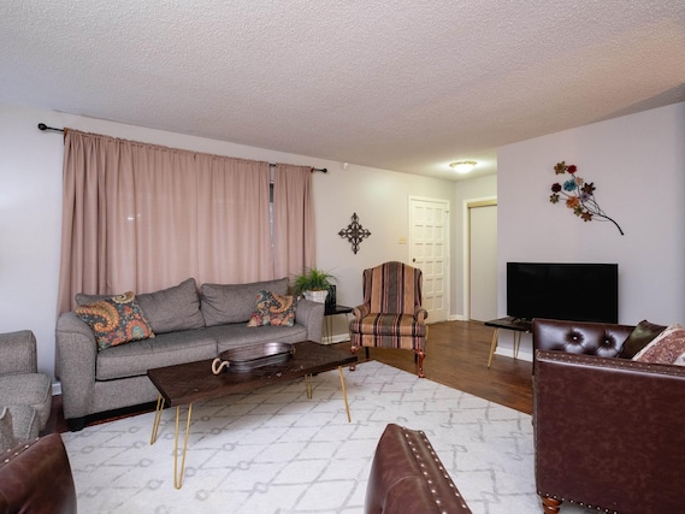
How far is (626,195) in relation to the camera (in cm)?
352

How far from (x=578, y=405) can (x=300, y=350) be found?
1848 millimetres

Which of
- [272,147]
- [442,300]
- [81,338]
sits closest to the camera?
[81,338]

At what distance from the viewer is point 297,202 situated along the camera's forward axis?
4616 mm

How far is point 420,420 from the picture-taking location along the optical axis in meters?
2.67

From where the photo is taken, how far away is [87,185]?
3.26 m

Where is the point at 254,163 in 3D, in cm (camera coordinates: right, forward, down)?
(-103, 427, -109)

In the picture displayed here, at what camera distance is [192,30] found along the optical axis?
6.67 feet

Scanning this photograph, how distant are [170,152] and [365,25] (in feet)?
8.37

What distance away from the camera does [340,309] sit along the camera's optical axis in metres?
4.39

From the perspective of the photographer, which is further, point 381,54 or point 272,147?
point 272,147

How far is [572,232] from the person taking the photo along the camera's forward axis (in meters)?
3.88

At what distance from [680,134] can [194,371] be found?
4.28 m

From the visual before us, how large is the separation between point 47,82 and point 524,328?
447 centimetres

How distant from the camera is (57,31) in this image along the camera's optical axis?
6.61 ft

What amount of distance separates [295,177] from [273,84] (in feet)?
6.33

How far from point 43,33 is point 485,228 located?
19.8 ft

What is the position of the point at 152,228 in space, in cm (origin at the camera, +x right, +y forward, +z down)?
(-190, 363, -29)

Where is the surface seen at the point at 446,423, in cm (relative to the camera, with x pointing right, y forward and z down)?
(73, 263, 118)

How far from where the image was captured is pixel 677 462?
1.39 m

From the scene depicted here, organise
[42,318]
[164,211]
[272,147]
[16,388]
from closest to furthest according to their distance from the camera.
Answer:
1. [16,388]
2. [42,318]
3. [164,211]
4. [272,147]

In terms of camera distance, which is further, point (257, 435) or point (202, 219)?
point (202, 219)

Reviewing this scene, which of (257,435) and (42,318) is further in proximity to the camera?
(42,318)
